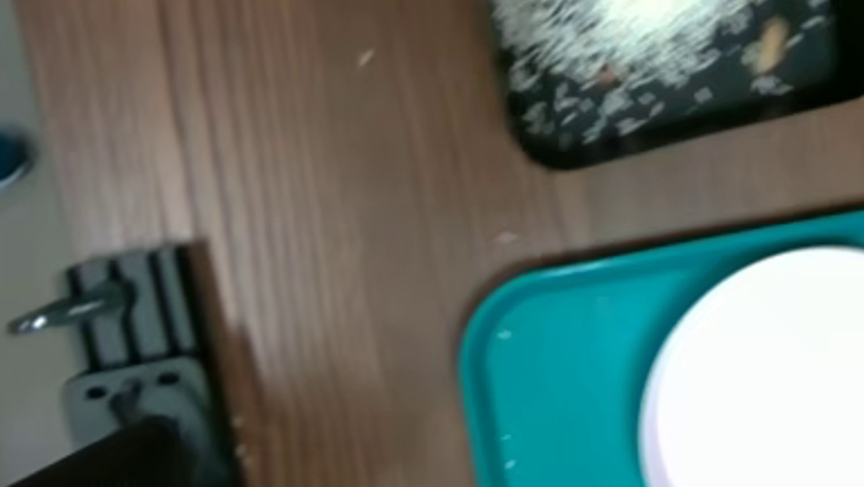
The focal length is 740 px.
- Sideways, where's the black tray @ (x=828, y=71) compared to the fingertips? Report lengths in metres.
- Right by 0.150 m.
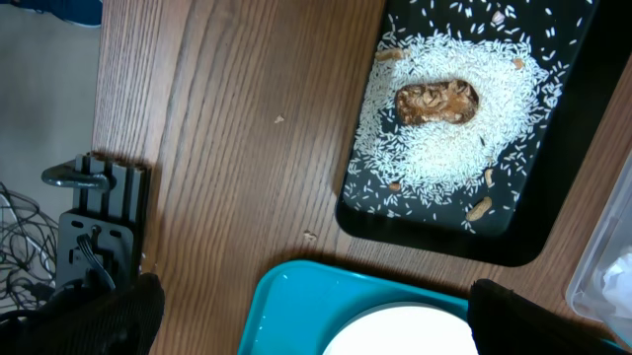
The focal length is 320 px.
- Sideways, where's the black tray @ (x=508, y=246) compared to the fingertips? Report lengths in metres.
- Right by 0.184 m.
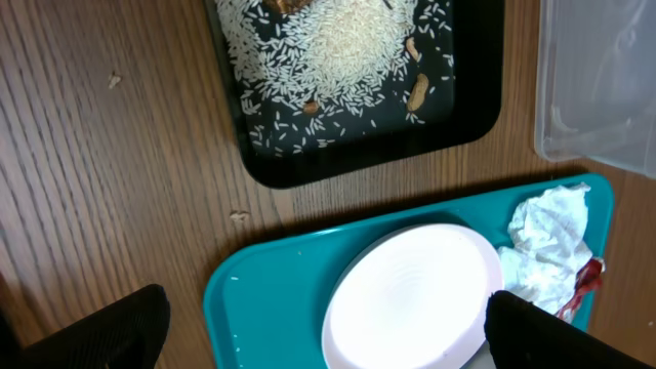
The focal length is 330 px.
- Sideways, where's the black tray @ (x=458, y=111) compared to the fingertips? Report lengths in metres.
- Right by 0.106 m.
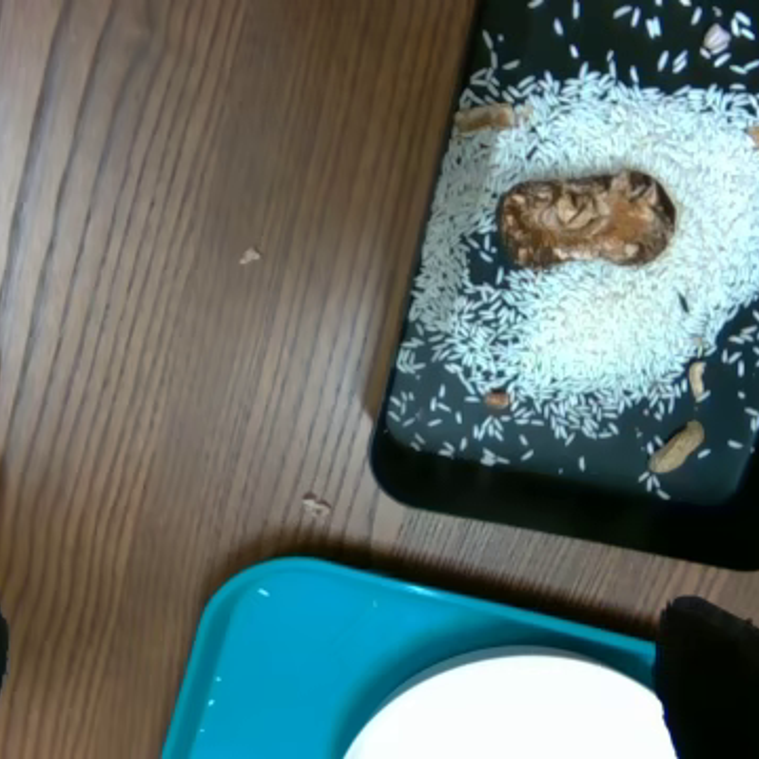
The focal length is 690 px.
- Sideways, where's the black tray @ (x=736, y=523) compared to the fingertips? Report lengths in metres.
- Right by 0.184 m.
